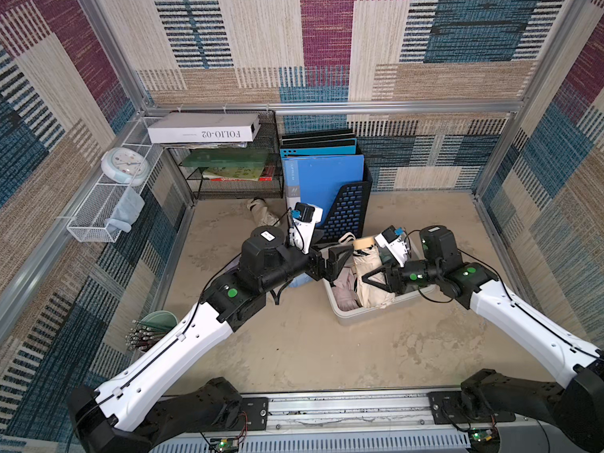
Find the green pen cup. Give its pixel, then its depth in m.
(154, 319), 0.776 m
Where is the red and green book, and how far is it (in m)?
(266, 174), 1.039 m
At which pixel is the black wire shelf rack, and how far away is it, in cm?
(253, 169), 104.0 cm
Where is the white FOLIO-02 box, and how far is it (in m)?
(236, 128), 0.805 m
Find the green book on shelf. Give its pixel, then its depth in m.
(204, 158), 0.994 m
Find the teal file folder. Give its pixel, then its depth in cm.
(347, 146), 96.3 cm
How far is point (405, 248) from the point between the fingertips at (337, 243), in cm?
16.1
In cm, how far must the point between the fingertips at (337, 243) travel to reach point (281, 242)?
19.8
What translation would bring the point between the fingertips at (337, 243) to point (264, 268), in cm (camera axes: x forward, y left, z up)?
-15.6, 13.0, -3.3
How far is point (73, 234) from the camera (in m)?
0.646
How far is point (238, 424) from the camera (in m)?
0.733
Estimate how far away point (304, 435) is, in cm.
73.2
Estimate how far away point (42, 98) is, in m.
0.616
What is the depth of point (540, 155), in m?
0.918
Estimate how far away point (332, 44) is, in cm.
82.2
